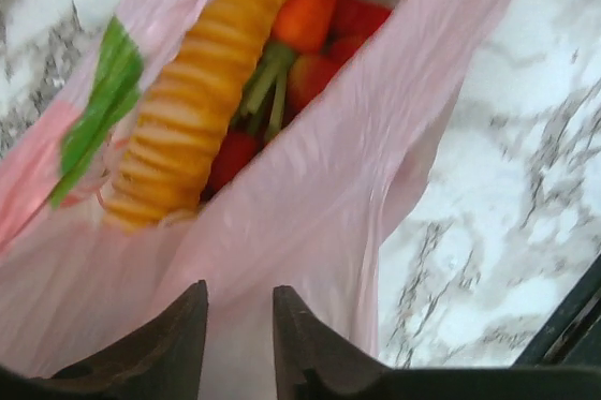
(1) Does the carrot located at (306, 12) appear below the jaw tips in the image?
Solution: No.
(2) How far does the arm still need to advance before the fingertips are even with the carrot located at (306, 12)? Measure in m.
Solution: 0.170 meters.
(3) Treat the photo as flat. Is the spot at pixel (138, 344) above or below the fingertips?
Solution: Below.
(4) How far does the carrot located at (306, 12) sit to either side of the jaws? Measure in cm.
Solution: Right by 3.2 centimeters.
